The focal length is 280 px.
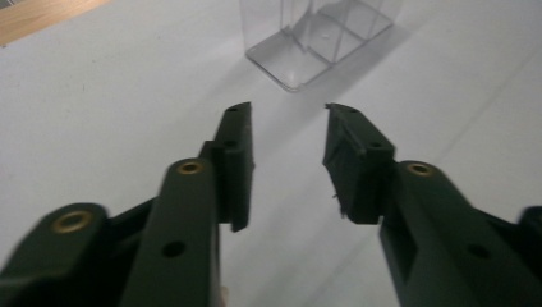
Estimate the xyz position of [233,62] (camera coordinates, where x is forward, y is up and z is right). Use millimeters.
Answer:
(226, 74, -30)

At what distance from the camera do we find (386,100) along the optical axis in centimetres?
19.9

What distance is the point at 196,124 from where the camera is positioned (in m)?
0.192

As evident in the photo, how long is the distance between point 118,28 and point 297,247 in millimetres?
241

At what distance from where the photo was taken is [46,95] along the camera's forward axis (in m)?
0.204

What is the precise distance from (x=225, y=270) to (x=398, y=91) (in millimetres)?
170

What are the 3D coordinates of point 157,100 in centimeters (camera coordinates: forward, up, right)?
(20.3, 3.9, -8.2)

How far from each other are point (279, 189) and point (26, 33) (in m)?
0.280

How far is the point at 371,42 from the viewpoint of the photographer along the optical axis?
9.18 inches

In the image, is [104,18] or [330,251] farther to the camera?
[104,18]

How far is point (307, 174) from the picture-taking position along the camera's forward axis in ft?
0.571

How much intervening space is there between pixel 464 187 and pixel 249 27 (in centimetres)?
18.0

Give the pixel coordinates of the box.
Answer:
[320, 39]

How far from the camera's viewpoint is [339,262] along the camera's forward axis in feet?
0.482

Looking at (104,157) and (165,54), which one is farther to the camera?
(165,54)

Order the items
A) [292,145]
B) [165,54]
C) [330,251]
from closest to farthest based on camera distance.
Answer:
[330,251]
[292,145]
[165,54]

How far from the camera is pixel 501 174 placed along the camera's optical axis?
0.168m

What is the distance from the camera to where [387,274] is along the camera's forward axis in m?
0.144
